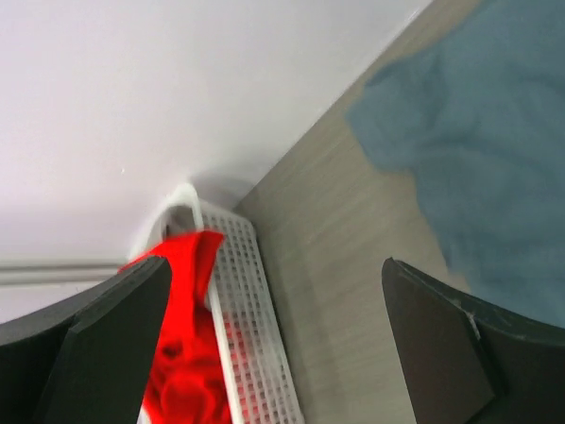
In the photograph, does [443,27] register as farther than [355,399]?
No

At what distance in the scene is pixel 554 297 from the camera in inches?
9.17

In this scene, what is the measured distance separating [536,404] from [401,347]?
0.07 metres

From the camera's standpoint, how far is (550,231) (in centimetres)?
23.7

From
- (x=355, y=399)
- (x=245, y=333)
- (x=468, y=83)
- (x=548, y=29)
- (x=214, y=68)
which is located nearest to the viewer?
(x=548, y=29)

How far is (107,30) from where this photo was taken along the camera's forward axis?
0.26m

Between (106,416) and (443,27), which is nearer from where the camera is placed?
(106,416)

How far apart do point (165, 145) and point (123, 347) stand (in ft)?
1.04

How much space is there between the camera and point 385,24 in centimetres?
33.5

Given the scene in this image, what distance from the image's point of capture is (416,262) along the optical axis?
0.31 meters

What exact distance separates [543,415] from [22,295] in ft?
2.03

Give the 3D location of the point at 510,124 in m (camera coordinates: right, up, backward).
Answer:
(0.161, 0.062, -0.259)

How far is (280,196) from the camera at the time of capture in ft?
1.51

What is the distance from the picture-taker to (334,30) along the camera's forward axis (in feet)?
1.07

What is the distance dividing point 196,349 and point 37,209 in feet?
0.81

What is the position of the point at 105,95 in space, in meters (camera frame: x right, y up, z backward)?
(-0.149, 0.098, -0.312)

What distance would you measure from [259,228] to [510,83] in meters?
0.32

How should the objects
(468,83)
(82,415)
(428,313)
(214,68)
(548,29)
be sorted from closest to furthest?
(82,415) < (428,313) < (548,29) < (468,83) < (214,68)

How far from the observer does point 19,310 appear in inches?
19.96

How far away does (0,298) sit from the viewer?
1.641 feet

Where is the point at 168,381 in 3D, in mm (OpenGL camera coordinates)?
(-116, -173, -372)

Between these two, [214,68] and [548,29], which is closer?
[548,29]

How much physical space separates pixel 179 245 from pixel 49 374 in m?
0.29
